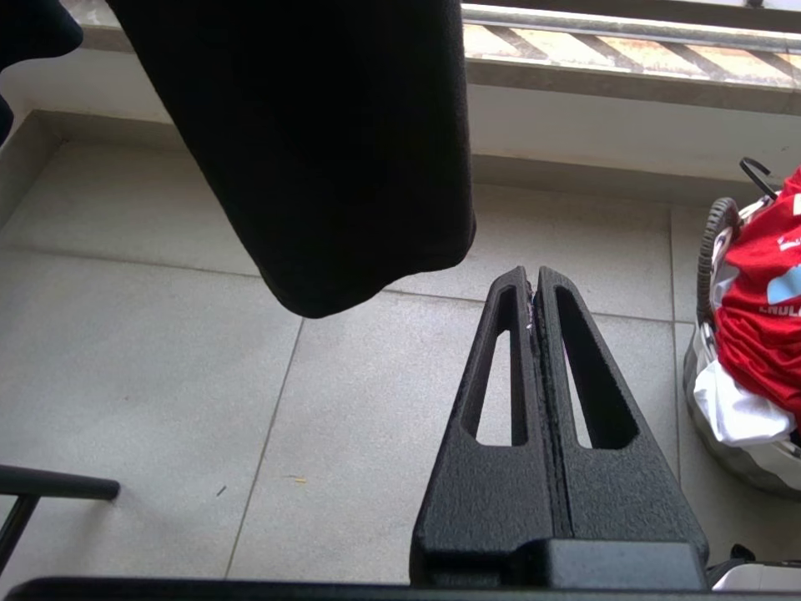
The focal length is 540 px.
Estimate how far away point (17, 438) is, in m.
0.790
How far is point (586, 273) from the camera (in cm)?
92.1
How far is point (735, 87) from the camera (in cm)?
72.1
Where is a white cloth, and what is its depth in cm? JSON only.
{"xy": [747, 418], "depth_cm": 45.6}
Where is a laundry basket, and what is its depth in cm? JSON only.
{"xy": [777, 466], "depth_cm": 50.5}
